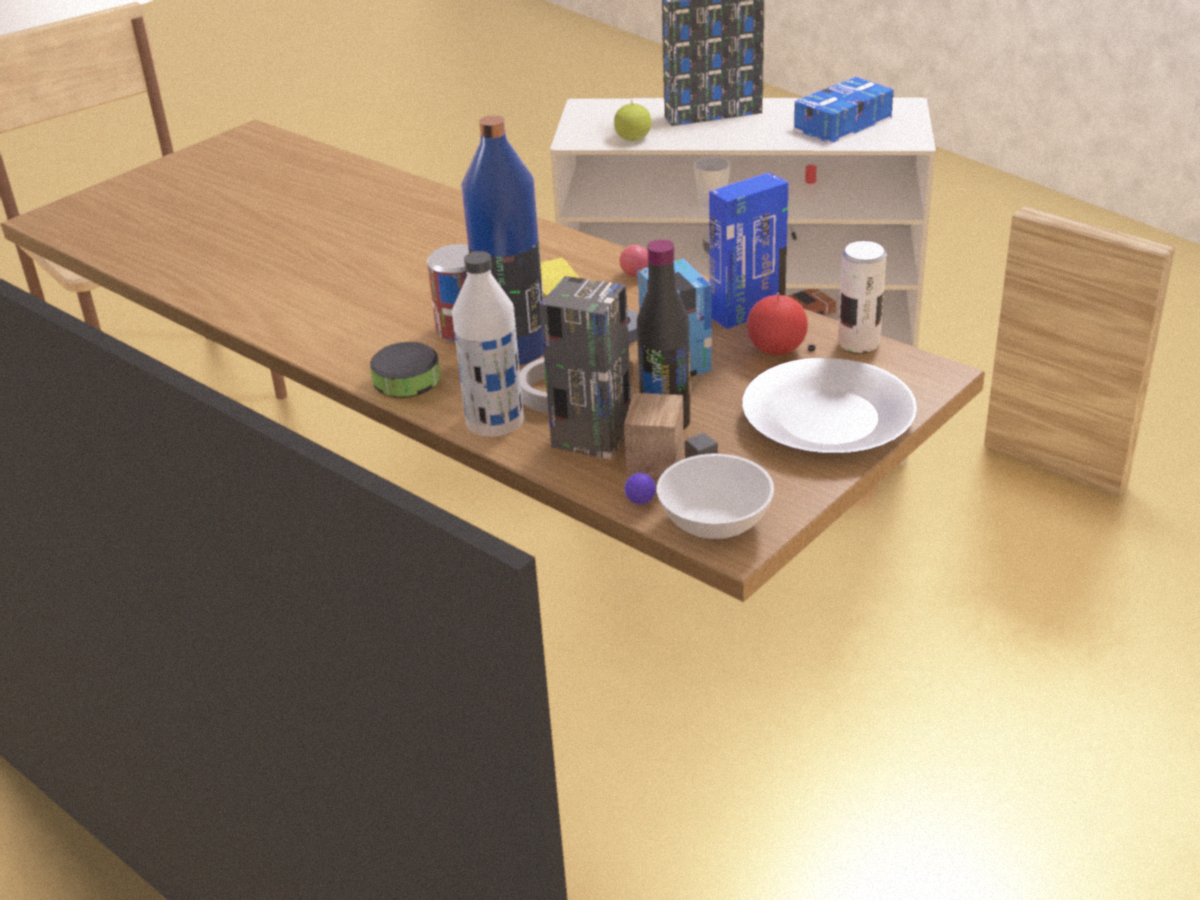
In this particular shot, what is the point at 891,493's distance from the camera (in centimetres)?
303.0

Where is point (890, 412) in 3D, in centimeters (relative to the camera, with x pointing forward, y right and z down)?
(170.6, 34.0, -4.4)

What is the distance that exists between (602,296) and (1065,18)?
2.811 metres

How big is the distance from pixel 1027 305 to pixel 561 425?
60.99 inches

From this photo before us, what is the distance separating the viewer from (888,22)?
4409 millimetres

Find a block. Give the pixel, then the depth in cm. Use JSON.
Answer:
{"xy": [653, 433], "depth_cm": 160.6}

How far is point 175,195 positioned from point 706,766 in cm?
127.2

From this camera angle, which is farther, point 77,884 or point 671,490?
point 77,884

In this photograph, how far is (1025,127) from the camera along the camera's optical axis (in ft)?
13.639

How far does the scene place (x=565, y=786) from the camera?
95.16 inches

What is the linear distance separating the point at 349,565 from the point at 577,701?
51.06 inches

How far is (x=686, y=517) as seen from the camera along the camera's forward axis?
1503 millimetres

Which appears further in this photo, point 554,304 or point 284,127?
point 284,127

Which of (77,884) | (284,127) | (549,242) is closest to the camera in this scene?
(549,242)

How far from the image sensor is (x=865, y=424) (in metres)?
1.699

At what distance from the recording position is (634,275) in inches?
79.51

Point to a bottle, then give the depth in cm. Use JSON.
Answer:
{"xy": [506, 229], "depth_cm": 174.3}

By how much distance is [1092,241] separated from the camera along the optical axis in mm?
2748

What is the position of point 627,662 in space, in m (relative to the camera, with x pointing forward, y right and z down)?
(2.653, 0.050, 0.386)
